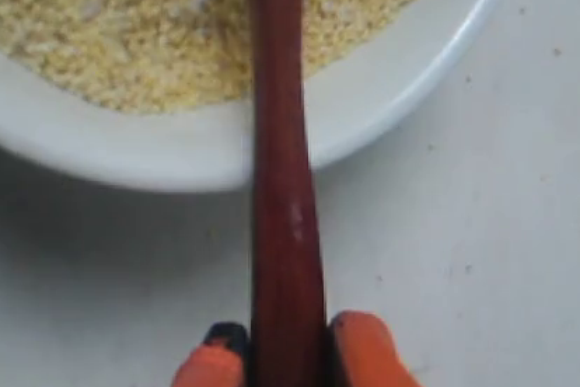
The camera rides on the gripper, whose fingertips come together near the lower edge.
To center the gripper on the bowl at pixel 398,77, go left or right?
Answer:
Right
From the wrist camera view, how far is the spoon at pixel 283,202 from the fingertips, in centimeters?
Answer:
About 3 cm
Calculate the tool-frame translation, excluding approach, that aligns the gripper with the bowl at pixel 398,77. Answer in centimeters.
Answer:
Right 2 cm, up 5 cm
